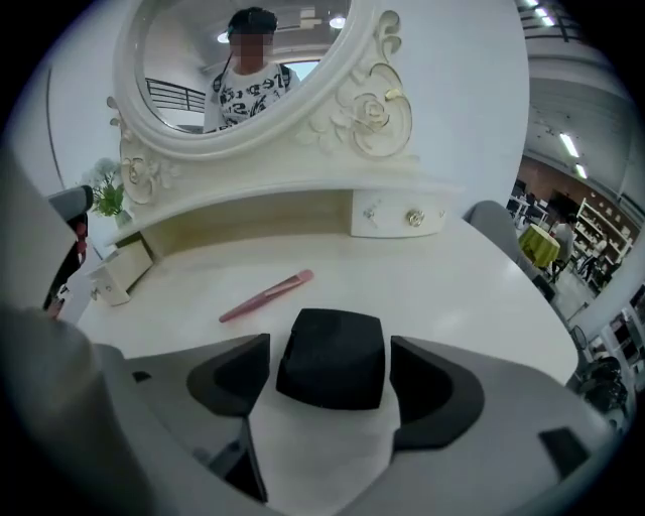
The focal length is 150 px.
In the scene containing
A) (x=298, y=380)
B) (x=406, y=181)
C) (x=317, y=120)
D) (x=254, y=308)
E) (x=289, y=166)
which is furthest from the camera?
(x=289, y=166)

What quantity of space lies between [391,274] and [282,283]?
12.7cm

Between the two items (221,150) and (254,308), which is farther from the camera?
(221,150)

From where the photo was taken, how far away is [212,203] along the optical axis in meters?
0.170

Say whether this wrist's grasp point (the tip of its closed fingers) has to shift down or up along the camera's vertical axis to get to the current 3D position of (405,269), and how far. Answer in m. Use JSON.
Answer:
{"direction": "up", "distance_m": 0.042}

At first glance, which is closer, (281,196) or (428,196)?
(428,196)

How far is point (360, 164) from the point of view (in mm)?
251

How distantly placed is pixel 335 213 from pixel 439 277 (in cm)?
21.8

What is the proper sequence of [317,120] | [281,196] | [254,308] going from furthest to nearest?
[281,196] → [317,120] → [254,308]

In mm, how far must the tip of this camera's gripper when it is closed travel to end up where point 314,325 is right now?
6

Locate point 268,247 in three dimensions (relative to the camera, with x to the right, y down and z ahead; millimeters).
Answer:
(-87, -22, 229)

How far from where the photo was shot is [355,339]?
0.327 ft

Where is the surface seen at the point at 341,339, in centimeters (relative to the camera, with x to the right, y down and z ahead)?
(1.2, 5.5, 10.0)

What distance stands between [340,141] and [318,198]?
11.2 centimetres

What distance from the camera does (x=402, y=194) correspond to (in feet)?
0.592

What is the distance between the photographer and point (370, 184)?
0.568 ft

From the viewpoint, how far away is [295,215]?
0.305m

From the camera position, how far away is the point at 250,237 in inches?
10.05

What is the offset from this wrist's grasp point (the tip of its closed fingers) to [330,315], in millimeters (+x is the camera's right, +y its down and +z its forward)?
(11, -12, 5)

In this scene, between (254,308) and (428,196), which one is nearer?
(254,308)

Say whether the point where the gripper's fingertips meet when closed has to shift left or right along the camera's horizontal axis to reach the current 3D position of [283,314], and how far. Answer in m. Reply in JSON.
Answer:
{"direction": "left", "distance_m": 0.032}

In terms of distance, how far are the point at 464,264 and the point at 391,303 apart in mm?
145

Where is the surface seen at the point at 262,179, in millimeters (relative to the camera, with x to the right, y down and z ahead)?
(-117, -154, 257)

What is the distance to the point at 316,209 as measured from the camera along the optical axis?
0.303 metres

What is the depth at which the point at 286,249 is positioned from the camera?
0.725 feet

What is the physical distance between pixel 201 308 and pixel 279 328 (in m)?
0.103

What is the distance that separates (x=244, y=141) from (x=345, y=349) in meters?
0.321
